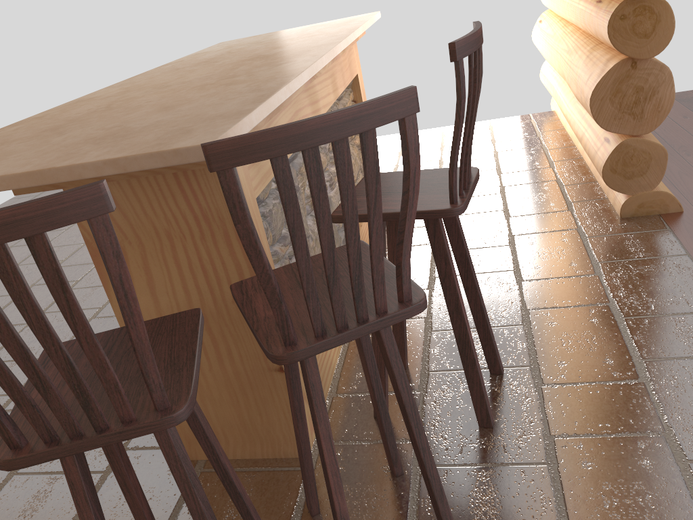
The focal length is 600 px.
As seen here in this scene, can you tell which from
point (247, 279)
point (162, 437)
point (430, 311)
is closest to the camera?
point (162, 437)

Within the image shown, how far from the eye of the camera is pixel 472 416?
2.20 m

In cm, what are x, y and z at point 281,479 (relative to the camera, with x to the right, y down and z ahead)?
(-23, 77, 211)

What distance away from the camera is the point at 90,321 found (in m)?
3.53

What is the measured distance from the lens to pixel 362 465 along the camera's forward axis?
2.09 metres

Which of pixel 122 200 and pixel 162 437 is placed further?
pixel 122 200

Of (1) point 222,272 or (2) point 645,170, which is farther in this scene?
(2) point 645,170

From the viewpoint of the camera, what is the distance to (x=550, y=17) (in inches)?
201

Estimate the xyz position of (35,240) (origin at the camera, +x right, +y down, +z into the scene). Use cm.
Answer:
(-47, -3, 90)

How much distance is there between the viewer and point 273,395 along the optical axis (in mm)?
2068

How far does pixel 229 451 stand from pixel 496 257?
1.78 meters

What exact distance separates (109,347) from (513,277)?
7.09 feet

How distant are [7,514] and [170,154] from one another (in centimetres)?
170

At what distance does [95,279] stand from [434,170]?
113 inches

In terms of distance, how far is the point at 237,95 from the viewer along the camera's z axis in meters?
1.86

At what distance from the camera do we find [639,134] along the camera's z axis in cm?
319

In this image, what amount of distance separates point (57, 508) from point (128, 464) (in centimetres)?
87

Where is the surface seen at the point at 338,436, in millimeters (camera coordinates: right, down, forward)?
(-32, 659, 2245)

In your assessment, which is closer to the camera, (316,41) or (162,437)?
(162,437)

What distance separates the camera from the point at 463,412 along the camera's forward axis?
2229 millimetres

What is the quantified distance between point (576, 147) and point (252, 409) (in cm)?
357

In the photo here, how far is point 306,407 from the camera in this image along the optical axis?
7.23ft

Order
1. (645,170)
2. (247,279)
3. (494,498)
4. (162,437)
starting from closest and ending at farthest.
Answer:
1. (162,437)
2. (247,279)
3. (494,498)
4. (645,170)
